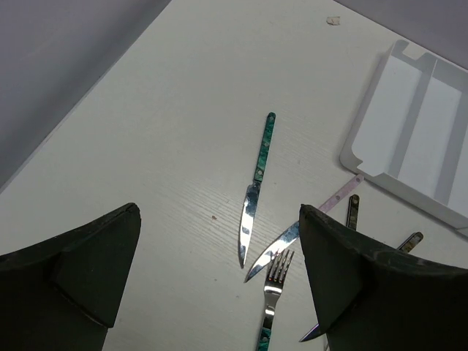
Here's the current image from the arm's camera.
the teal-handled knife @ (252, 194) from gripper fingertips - 25.6cm
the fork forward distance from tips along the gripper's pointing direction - 6.6cm
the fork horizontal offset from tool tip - Right: 7.1cm
